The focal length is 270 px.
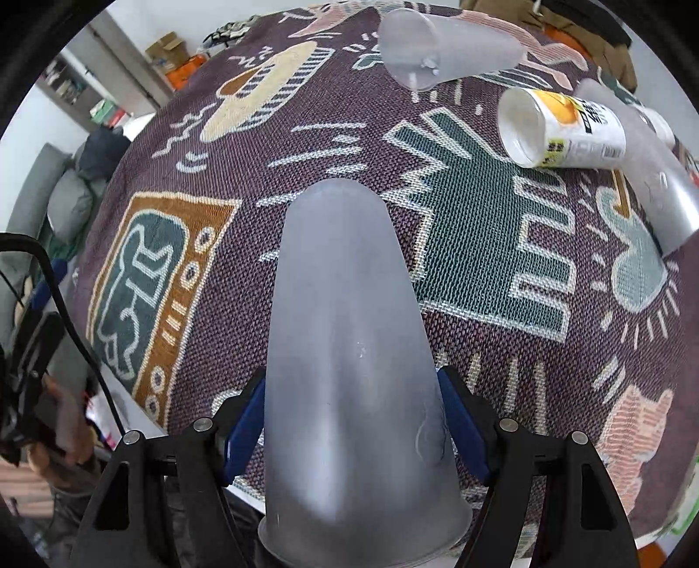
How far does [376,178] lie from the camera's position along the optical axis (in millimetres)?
172

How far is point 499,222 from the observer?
0.501ft

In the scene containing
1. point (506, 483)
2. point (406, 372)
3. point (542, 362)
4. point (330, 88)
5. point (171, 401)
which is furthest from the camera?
point (330, 88)

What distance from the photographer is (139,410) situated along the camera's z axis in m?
0.164

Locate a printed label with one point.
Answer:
(563, 126)

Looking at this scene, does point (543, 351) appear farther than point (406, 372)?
Yes

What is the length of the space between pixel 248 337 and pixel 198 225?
107mm

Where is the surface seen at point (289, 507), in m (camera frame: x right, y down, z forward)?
(-0.020, 0.064, 0.064)

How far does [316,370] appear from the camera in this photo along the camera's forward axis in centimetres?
7.9

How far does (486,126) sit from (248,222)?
20.9 centimetres

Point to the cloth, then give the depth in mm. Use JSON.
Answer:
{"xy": [480, 218], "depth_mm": 155}

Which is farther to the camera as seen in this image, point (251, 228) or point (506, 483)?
point (251, 228)

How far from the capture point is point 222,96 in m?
0.239

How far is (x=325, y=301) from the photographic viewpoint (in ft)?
0.288

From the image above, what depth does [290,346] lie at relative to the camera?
8.8cm

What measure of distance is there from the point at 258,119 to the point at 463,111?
0.193 meters

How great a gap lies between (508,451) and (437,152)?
190 millimetres

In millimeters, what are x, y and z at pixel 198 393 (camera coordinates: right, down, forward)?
(-109, 65, 158)

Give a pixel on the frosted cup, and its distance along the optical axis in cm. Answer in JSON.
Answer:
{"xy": [345, 349], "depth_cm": 8.0}

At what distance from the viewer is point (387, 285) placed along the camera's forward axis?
0.311 ft
